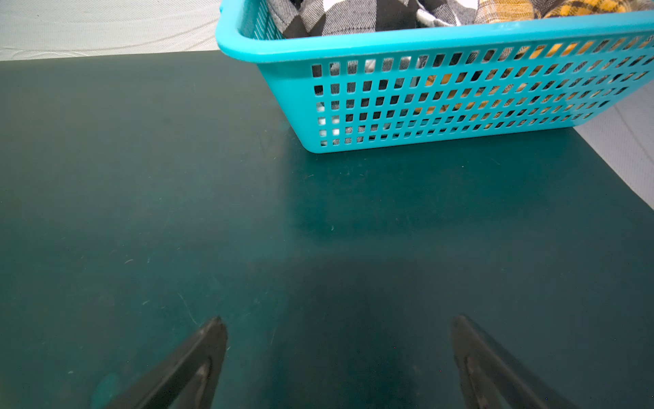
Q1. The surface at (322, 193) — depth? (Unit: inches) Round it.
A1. I'd estimate 8 in.

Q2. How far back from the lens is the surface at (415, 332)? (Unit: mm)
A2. That's 143 mm.

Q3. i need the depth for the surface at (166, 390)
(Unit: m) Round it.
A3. It's 0.07 m away.

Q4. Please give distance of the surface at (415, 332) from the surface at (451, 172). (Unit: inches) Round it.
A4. Estimated: 5 in.

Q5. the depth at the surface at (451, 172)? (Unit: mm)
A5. Estimated at 214 mm.

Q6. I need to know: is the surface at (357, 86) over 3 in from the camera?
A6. Yes

